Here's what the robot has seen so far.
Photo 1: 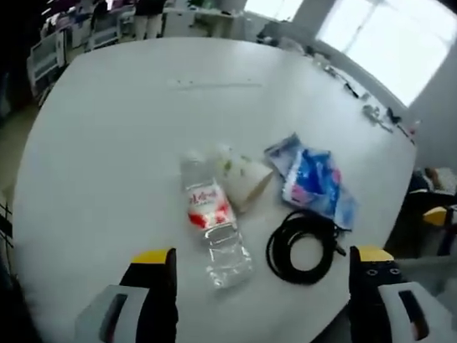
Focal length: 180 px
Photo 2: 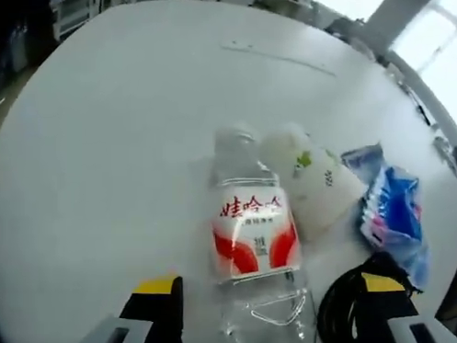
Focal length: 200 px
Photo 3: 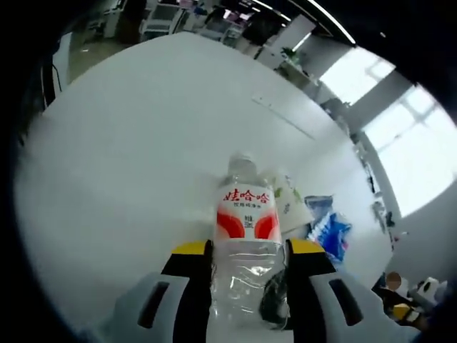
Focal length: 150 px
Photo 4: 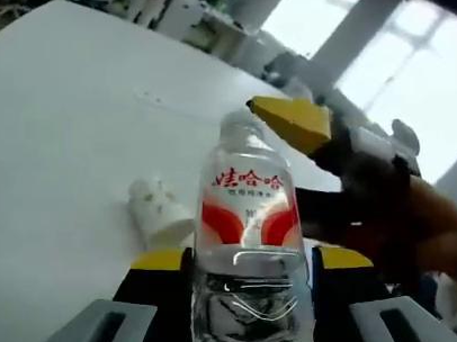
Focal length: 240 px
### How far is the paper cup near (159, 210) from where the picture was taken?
26.7 centimetres

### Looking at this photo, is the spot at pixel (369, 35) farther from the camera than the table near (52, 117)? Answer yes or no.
Yes

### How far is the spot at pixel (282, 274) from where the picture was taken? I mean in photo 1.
20.2 centimetres

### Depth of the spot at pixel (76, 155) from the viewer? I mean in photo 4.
30.8 centimetres

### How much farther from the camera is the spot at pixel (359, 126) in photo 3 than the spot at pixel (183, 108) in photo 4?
144.6 centimetres

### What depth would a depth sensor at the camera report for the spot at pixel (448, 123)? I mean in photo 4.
157.7 centimetres

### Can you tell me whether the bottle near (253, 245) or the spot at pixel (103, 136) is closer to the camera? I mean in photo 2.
The bottle near (253, 245)

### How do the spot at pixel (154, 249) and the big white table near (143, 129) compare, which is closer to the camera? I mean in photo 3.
The spot at pixel (154, 249)

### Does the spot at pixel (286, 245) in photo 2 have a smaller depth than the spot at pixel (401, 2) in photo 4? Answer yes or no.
Yes

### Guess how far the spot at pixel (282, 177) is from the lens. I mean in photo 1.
30.3 centimetres

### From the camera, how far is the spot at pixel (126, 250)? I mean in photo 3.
10.3 centimetres

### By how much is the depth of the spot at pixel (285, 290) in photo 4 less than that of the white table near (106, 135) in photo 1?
19.0 centimetres

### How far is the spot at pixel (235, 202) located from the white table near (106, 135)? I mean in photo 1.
27.8 centimetres

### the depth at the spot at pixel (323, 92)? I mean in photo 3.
288.2 centimetres

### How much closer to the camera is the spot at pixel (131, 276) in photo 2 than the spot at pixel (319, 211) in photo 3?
16.0 centimetres

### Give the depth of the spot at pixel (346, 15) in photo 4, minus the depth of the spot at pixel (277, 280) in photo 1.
228.7 centimetres

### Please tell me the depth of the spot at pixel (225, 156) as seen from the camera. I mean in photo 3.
23.0 centimetres

